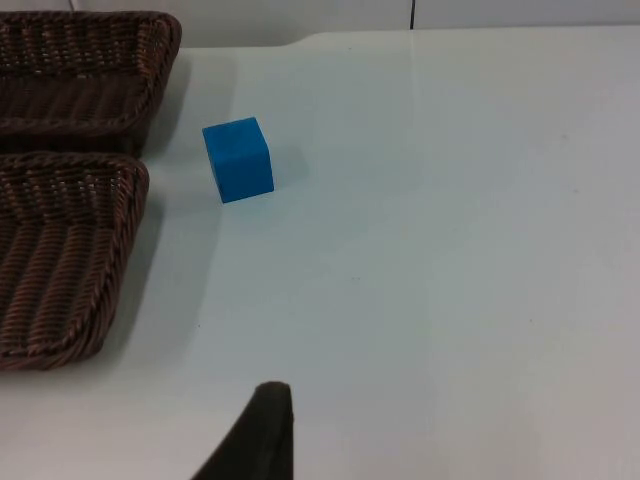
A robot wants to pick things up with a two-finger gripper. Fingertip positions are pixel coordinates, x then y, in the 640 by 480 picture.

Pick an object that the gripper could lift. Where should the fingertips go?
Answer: [[200, 175], [277, 156]]

